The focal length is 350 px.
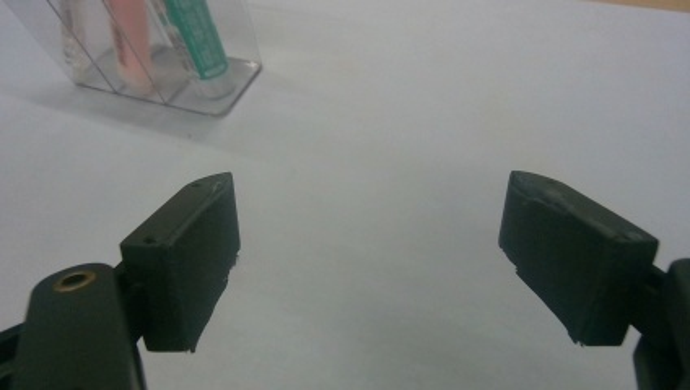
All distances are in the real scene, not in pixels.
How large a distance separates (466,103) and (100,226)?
21.8 cm

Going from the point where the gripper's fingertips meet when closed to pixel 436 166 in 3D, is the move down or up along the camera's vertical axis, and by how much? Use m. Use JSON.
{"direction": "up", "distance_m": 0.024}

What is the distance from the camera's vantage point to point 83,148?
213mm

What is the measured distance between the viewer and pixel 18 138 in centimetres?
22.1

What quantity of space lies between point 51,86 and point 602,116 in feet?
1.196

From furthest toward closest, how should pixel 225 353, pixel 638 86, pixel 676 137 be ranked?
pixel 638 86
pixel 676 137
pixel 225 353

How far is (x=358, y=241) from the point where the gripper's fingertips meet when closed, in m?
0.057

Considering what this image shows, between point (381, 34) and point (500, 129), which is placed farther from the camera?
point (381, 34)

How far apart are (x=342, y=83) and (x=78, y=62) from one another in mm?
172

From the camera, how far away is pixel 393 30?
26.8cm

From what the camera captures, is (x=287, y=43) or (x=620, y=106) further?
(x=287, y=43)

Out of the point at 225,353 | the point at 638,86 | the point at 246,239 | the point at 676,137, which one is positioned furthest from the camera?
the point at 638,86

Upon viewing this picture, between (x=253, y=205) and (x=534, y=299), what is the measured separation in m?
0.138

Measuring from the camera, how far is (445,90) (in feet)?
0.740

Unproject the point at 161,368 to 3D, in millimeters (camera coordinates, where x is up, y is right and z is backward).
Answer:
(-69, -73, -141)

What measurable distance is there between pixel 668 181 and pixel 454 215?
4.40 inches

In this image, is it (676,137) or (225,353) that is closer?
(225,353)

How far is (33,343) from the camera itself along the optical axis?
0.051 metres

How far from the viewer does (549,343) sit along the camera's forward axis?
13.8 centimetres

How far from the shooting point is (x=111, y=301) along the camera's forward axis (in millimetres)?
59

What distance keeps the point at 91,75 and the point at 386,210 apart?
21.8 cm

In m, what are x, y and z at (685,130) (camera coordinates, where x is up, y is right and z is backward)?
(0.036, 0.191, -0.196)

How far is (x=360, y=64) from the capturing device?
0.805ft

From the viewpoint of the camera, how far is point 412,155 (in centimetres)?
19.6

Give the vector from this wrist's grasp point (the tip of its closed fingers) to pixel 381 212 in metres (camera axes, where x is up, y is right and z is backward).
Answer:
(0.000, 0.010, -0.064)

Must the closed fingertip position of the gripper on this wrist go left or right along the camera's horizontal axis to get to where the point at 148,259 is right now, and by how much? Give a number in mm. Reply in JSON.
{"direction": "left", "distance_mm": 46}

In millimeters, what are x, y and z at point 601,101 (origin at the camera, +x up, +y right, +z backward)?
(57, 156, -212)
